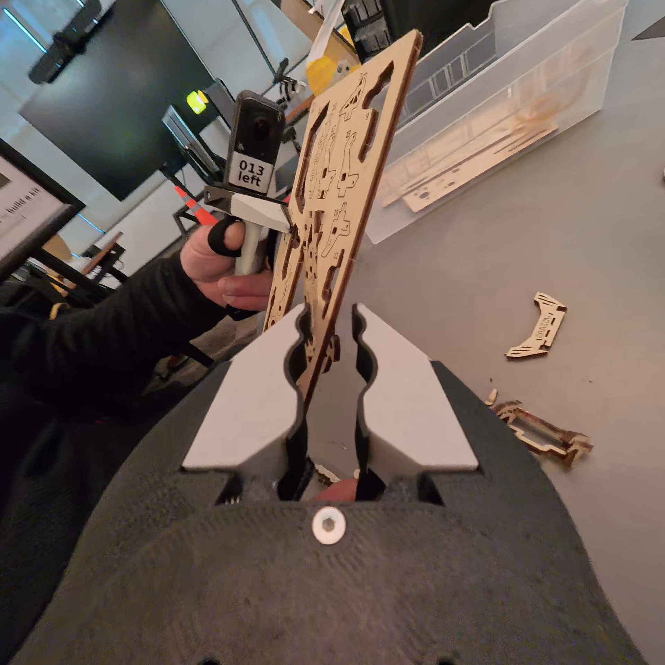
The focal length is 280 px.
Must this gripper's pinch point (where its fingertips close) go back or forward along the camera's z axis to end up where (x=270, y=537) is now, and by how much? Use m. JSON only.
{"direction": "back", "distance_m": 0.105}

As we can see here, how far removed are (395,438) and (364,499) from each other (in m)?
0.132

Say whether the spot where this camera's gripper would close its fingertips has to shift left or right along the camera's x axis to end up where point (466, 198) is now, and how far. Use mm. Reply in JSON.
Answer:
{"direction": "right", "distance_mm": 152}

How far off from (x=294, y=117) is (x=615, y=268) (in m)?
1.590

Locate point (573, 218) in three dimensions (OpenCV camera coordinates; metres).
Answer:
(0.198, -0.094, 0.229)

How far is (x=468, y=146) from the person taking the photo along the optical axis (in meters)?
0.292

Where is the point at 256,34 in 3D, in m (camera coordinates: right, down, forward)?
(-0.964, -3.800, 3.553)

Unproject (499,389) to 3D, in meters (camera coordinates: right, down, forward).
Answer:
(0.109, 0.037, 0.182)

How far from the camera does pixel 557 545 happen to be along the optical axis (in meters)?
0.051

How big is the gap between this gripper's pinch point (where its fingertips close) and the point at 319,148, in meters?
0.088

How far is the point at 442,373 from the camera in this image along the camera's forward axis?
89 millimetres

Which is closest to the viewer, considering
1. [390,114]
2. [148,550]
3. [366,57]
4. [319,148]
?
[148,550]

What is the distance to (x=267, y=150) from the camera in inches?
10.86

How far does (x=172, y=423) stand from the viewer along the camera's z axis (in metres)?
0.072

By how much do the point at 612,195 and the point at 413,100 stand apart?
32.3cm

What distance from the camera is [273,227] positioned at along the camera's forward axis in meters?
0.181

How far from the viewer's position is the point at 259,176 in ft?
0.949

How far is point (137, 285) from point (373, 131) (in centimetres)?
31.4

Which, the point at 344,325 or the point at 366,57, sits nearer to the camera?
the point at 344,325

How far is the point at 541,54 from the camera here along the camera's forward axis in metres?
0.245

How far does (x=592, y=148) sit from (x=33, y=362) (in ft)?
2.040

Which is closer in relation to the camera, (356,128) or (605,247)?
(356,128)

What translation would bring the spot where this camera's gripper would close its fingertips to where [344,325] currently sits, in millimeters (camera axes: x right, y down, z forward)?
(12, 7, 150)

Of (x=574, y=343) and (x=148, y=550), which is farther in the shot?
(x=574, y=343)

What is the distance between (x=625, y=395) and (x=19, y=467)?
0.397 m

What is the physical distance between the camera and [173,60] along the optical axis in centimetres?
255.3

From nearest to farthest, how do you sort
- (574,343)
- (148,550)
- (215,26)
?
1. (148,550)
2. (574,343)
3. (215,26)
